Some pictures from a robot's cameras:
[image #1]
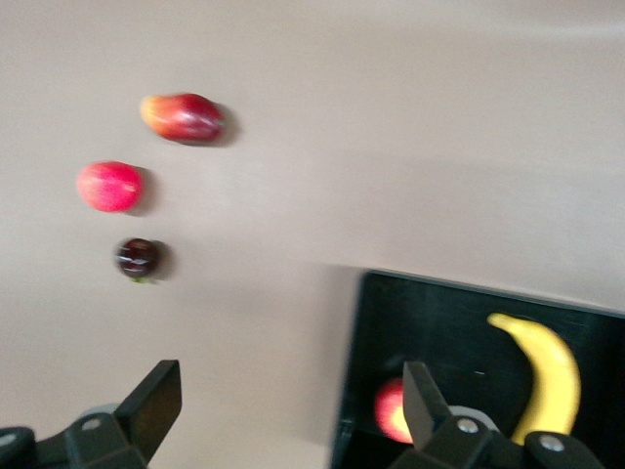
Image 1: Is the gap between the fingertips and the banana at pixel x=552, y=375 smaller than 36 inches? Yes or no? yes
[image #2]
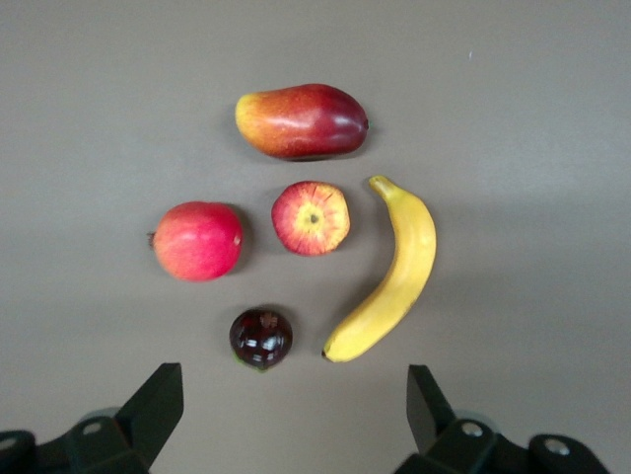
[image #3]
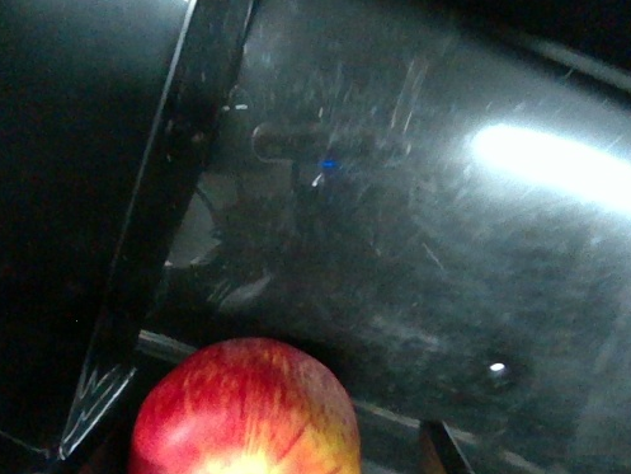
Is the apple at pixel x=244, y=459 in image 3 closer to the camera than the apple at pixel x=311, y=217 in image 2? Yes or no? yes
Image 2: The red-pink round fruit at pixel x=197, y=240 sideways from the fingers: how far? left 3.7 inches
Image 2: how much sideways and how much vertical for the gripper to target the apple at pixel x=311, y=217 right 0.1 inches, then up 2.7 inches
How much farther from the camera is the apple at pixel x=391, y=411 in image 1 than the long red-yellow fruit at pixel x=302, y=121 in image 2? 4.2 inches
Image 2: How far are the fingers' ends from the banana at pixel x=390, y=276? approx. 8.8 inches
